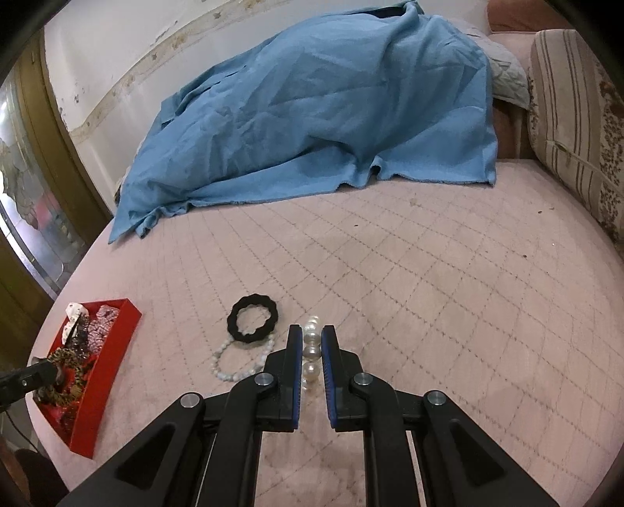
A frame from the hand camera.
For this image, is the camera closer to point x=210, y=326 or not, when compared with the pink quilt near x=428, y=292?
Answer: no
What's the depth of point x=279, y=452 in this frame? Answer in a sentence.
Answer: The depth of point x=279, y=452 is 0.137 m.
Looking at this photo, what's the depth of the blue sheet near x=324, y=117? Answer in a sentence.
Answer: The estimated depth of the blue sheet near x=324, y=117 from the camera is 0.348 m.
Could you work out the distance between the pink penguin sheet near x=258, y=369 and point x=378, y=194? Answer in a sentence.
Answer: This photo doesn't show any pink penguin sheet.
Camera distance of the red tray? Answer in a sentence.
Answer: From the look of it, the red tray is 0.231 m from the camera.
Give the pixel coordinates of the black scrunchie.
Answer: x=253, y=318
